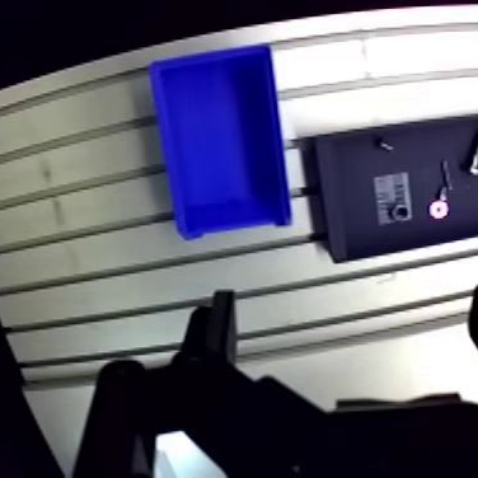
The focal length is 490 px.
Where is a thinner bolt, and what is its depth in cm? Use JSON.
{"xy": [443, 195], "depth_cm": 48.9}
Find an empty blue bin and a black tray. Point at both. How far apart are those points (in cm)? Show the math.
Empty blue bin: pixel (219, 136), depth ≈ 47.0 cm
Black tray: pixel (351, 210), depth ≈ 49.4 cm
Offset in the image plane ≈ 15.1 cm
Depth offset = 49.4 - 47.0 = 2.4 cm
Straight-line distance = √(offset in the image plane² + depth offset²) = √(15.1² + 2.4²) = 15.3 cm
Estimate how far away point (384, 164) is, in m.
0.481
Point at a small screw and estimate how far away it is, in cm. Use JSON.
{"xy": [383, 143], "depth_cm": 46.9}
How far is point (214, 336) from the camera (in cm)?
13.5
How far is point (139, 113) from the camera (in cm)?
46.2
